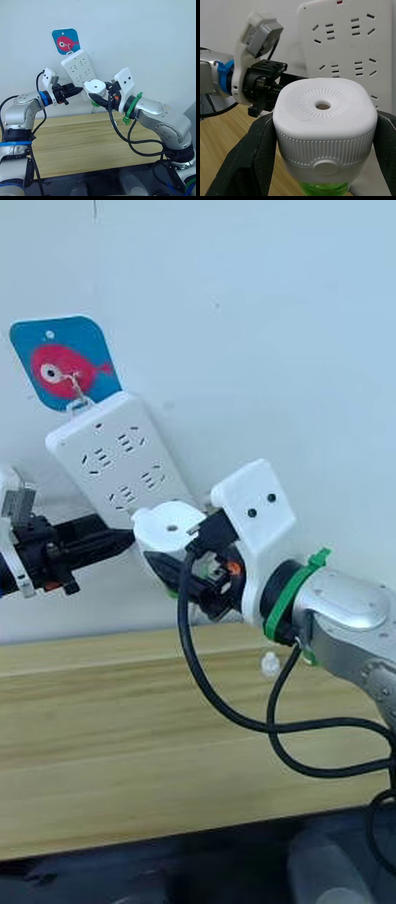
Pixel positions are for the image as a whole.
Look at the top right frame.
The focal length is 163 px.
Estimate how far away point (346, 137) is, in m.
0.07
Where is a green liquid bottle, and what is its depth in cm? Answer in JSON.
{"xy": [324, 188], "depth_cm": 9.3}
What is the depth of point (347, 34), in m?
0.17
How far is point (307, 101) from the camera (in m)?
0.10
